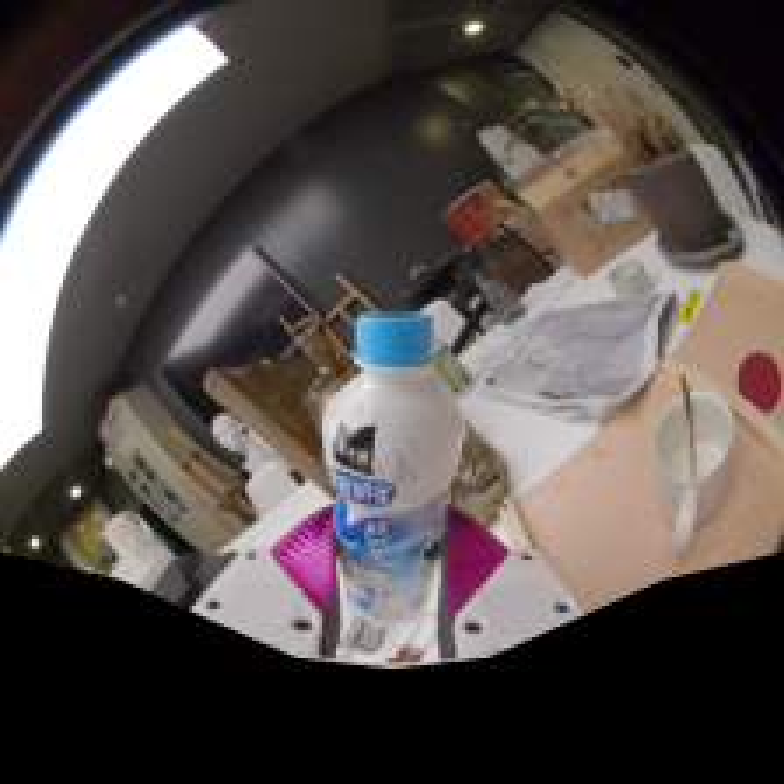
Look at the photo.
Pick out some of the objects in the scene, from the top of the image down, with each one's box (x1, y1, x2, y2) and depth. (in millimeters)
1. cardboard box: [514, 140, 654, 276], 529 mm
2. cardboard box: [441, 182, 560, 266], 1637 mm
3. red box: [441, 182, 514, 248], 1646 mm
4. wall-mounted television: [161, 245, 312, 427], 2205 mm
5. small glass jar: [609, 259, 654, 298], 384 mm
6. newspaper: [480, 294, 672, 420], 420 mm

